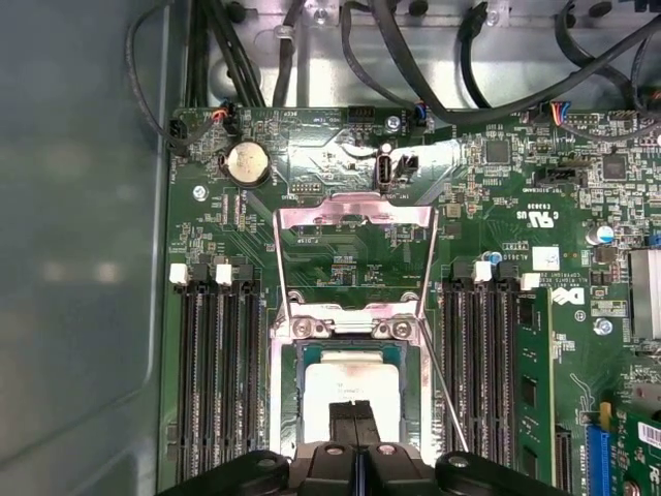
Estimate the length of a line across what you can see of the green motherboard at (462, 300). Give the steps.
True span ≈ 22.5 cm
Endpoints: (165, 297), (631, 303)
Apparent span = √((631 − 165)² + (303 − 297)²) = 466 px
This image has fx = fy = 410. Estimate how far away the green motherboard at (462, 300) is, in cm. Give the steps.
Depth = focal length × true span ÷ apparent span = 410 × 22.5 ÷ 466 = 19.8 cm
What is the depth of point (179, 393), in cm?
19.0
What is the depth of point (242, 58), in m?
0.215
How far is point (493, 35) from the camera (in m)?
0.221
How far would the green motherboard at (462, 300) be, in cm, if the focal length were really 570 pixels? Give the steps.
Depth = focal length × true span ÷ apparent span = 570 × 22.5 ÷ 466 = 27.5 cm
